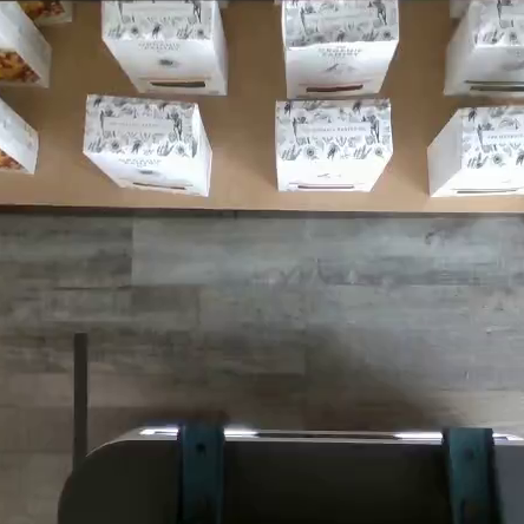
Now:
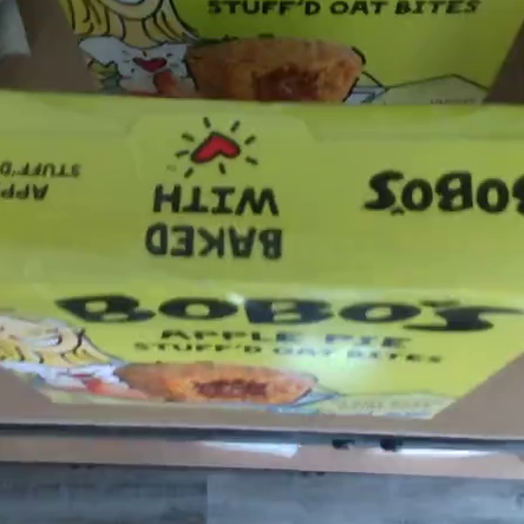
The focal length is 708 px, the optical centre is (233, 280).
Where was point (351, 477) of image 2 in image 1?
[269, 220]
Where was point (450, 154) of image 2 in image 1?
out of view
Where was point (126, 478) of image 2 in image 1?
[56, 225]
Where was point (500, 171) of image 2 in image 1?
out of view
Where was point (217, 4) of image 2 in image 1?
out of view
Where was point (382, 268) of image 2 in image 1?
out of view
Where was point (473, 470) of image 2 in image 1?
[380, 204]
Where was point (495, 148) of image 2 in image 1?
out of view
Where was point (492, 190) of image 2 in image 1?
out of view
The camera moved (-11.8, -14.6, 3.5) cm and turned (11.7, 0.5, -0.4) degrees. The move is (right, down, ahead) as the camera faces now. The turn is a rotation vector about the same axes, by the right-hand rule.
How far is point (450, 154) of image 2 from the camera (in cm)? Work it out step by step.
Match in image 1: out of view, so can't triangulate
Estimated depth ≈ 15.1 cm
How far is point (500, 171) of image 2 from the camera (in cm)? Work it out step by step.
Match in image 1: out of view, so can't triangulate
Estimated depth ≈ 14.9 cm
